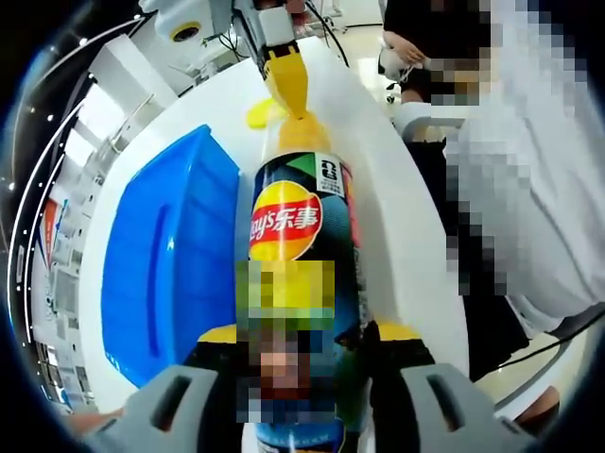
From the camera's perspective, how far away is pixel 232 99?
1.037ft

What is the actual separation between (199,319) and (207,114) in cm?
39.7

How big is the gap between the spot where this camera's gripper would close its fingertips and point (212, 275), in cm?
7.1

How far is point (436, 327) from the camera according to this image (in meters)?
0.105

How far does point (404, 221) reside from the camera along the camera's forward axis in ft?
0.462

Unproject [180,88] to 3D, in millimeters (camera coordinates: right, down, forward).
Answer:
(-2777, -3046, 2752)

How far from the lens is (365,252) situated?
0.141 metres

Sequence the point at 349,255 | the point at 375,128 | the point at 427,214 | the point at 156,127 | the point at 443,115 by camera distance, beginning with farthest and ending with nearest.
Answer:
the point at 156,127 → the point at 443,115 → the point at 375,128 → the point at 427,214 → the point at 349,255

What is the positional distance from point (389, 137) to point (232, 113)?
10.48 inches

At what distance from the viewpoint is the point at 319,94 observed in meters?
0.234

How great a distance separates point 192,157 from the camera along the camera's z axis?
0.128 metres

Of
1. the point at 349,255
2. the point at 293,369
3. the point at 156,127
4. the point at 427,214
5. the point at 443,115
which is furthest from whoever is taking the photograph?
the point at 156,127

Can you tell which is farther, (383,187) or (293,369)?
(383,187)

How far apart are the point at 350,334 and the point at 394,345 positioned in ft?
0.070

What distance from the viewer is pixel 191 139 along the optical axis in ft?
0.491

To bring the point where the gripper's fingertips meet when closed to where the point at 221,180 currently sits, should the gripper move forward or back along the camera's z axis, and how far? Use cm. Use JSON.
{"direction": "forward", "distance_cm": 4.5}

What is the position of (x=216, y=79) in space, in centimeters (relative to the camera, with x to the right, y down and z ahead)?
(-29.4, -47.9, 44.6)

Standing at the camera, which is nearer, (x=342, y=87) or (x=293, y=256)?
(x=293, y=256)

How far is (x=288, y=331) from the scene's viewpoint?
2.81 inches

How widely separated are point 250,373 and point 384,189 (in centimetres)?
15.7

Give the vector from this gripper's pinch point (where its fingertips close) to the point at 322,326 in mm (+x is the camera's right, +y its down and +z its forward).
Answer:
(8, -12, -52)

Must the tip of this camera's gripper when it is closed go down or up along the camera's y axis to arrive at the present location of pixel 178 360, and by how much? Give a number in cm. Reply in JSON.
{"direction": "down", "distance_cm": 2.0}

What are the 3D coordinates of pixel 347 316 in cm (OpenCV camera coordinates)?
(1.6, 3.7, 7.8)

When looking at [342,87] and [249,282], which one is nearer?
[249,282]

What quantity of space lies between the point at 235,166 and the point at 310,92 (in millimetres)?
163

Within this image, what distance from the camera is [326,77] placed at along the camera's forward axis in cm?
25.3

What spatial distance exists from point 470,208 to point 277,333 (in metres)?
0.223
